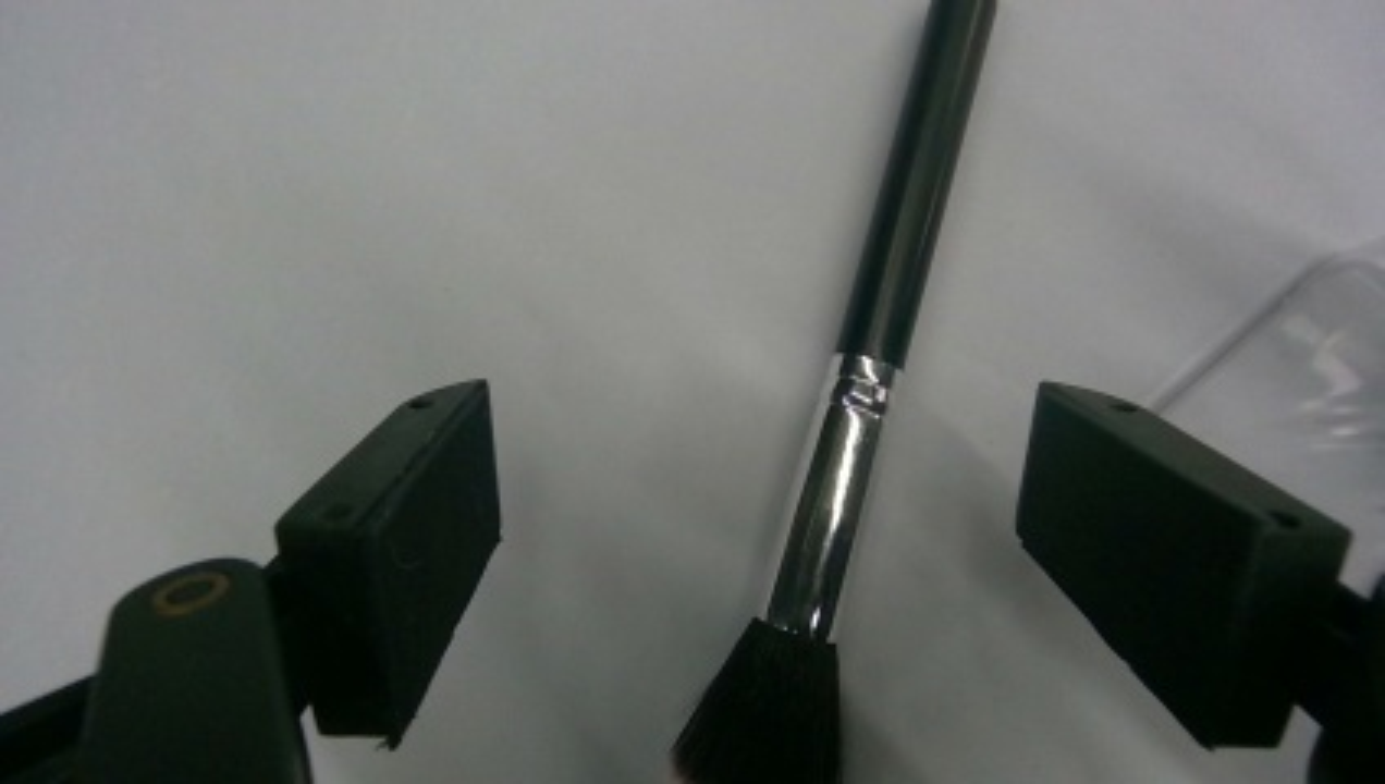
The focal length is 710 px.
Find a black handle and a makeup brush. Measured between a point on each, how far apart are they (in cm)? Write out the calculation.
Black handle: at (893, 276), depth ≈ 12.4 cm
Makeup brush: at (762, 733), depth ≈ 11.1 cm
Gap across the image ≈ 7.8 cm
Depth gap = 12.4 - 11.1 = 1.3 cm
Straight-line distance = √(gap across the image² + depth gap²) = √(7.8² + 1.3²) = 7.9 cm
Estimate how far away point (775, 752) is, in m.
0.109
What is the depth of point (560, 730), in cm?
12.6
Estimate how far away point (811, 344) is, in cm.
12.9
